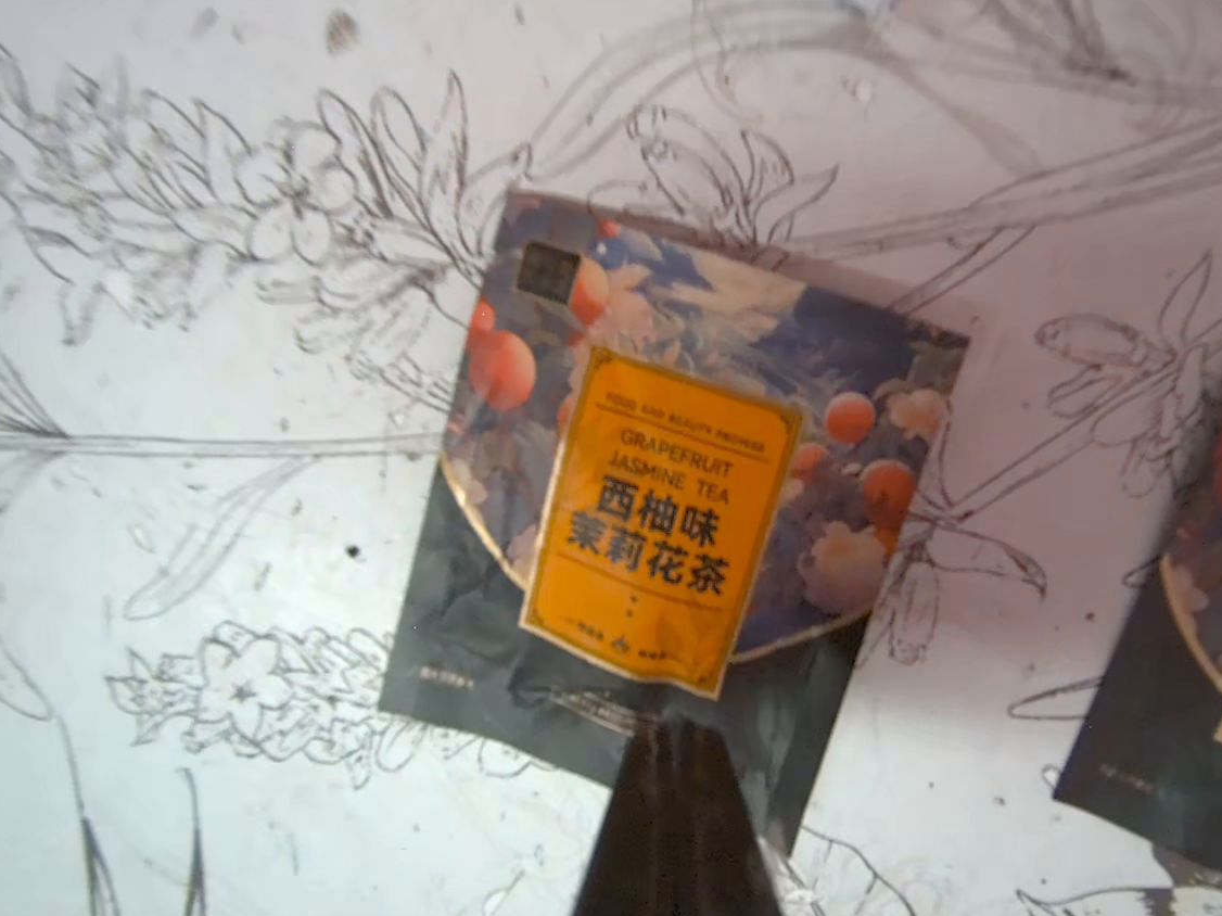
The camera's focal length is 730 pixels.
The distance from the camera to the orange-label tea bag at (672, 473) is 12 centimetres.
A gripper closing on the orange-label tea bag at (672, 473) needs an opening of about 4 centimetres.
